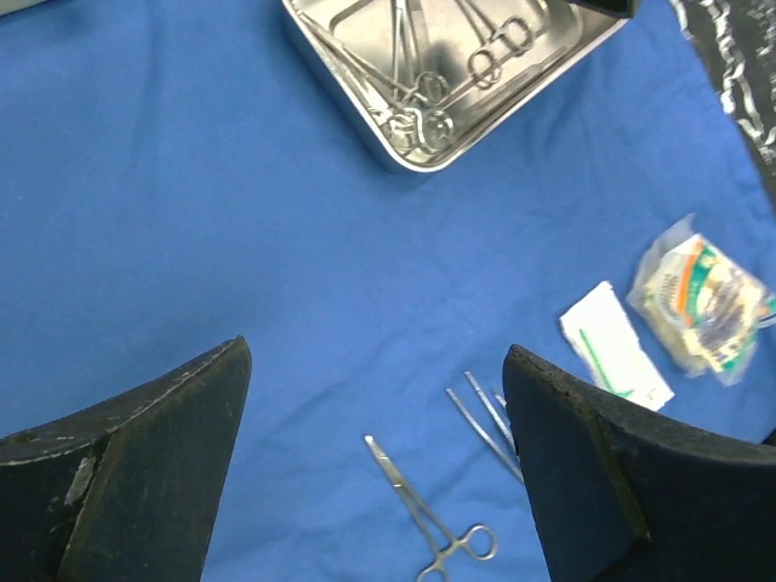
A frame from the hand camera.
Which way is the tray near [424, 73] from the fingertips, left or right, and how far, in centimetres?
3.3 centimetres to the right
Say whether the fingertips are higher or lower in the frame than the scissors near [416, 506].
Higher
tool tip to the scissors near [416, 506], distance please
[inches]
9.4 inches
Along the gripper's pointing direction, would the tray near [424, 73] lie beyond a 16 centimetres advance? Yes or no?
Yes
